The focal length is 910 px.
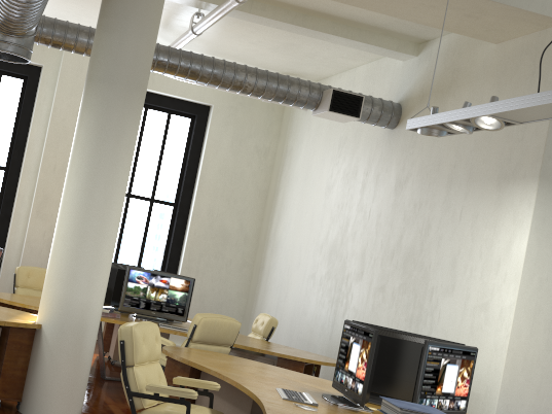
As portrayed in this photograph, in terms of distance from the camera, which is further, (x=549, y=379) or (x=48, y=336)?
(x=549, y=379)

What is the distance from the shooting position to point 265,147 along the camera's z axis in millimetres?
14750

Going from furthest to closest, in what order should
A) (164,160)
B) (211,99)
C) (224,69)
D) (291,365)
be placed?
(164,160), (211,99), (224,69), (291,365)

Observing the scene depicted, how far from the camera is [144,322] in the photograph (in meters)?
6.13

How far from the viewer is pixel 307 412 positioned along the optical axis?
5538 mm

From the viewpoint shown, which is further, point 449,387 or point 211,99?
point 211,99

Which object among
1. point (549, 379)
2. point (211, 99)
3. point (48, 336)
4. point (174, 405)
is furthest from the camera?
point (211, 99)

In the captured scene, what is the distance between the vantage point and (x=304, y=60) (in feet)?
41.3

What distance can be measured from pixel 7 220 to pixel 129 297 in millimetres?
4394

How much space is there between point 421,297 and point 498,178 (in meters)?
1.53

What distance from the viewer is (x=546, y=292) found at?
8.28 metres

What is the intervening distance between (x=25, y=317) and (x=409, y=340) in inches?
123

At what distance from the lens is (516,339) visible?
818 centimetres

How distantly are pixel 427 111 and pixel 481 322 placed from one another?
9.07 ft

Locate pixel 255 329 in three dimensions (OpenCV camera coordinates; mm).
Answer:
(-270, 1525, 11490)

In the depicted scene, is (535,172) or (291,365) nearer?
(535,172)

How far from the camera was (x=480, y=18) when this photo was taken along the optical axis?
8.62 metres

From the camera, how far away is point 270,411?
5.24m

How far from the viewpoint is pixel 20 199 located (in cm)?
1341

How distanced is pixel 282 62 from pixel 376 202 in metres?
2.91

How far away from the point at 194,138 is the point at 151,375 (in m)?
8.80

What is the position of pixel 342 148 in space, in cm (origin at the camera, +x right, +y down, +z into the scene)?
(85, -76, 1233)

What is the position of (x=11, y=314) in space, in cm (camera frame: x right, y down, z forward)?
(-222, 91, 746)
